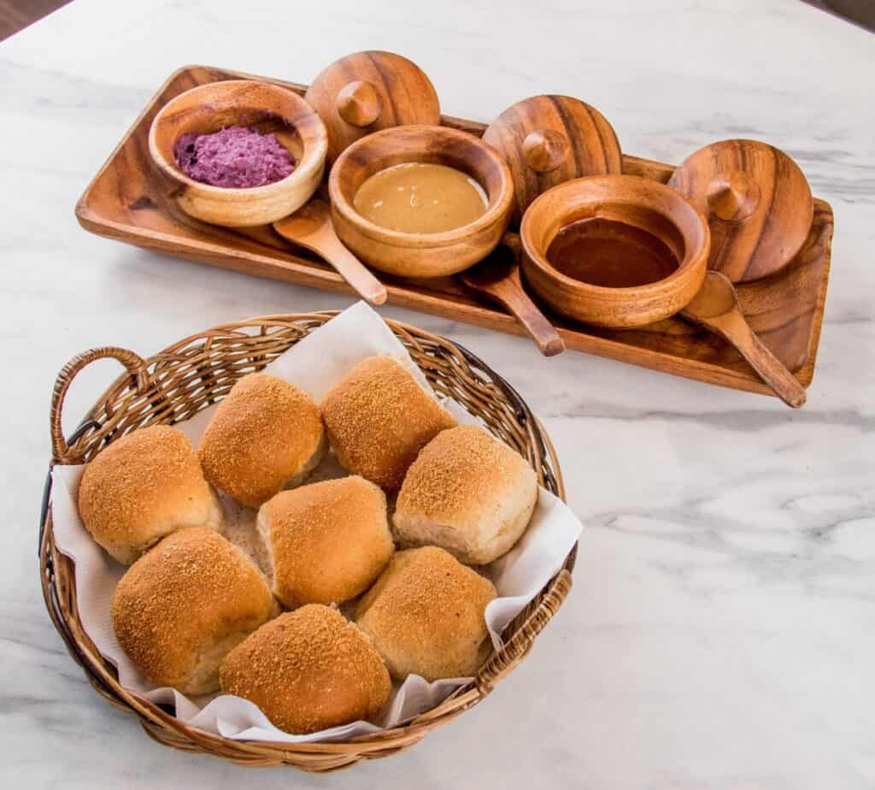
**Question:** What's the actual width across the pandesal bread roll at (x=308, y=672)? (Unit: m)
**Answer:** 0.068 m

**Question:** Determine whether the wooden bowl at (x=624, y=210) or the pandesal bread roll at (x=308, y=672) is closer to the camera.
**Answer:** The pandesal bread roll

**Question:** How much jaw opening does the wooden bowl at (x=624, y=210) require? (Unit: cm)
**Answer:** 9.9 cm

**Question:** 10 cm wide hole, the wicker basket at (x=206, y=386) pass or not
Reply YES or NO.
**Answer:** NO

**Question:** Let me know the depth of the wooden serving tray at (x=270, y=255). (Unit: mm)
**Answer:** 787 mm

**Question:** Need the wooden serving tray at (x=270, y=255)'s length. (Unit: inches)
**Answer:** 16.3 in

